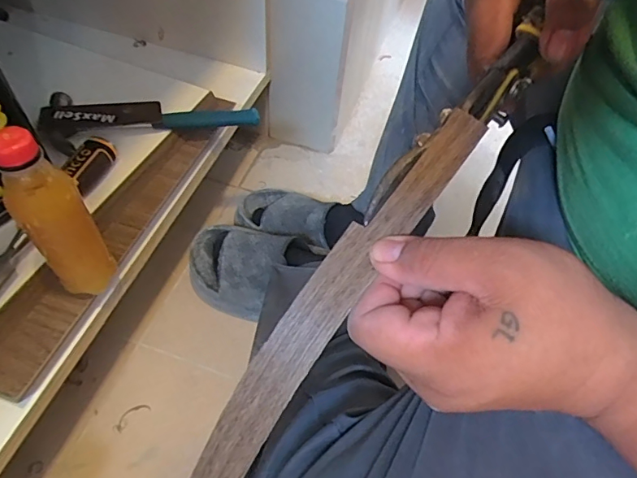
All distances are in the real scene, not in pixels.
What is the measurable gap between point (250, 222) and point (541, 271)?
0.521 m

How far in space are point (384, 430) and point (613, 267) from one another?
0.156m

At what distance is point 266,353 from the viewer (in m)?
0.221

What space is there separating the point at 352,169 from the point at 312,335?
622 mm

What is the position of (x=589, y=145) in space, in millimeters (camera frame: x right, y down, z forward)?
(155, -54, 262)

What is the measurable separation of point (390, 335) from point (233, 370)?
0.434 m

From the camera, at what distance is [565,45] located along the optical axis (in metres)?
0.237

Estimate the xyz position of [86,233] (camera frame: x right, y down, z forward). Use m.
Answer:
(-0.201, -0.005, 0.397)

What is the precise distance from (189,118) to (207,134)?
34mm

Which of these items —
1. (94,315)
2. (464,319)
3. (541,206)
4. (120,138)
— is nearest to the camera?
(464,319)

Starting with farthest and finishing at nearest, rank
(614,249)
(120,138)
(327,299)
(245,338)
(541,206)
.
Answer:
(245,338)
(120,138)
(541,206)
(614,249)
(327,299)

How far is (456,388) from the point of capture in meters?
0.182

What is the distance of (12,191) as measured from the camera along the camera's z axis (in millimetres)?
337

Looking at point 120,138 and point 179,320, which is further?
point 179,320

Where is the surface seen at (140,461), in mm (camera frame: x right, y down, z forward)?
(-200, 249, 513)

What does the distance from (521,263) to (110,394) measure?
1.740 ft

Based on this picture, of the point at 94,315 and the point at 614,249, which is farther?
the point at 94,315

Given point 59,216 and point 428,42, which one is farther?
point 428,42

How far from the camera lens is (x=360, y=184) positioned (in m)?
0.795

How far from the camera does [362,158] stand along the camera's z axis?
834 mm

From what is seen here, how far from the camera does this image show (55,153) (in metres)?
0.516

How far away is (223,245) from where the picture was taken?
23.49 inches

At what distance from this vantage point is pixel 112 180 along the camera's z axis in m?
0.513
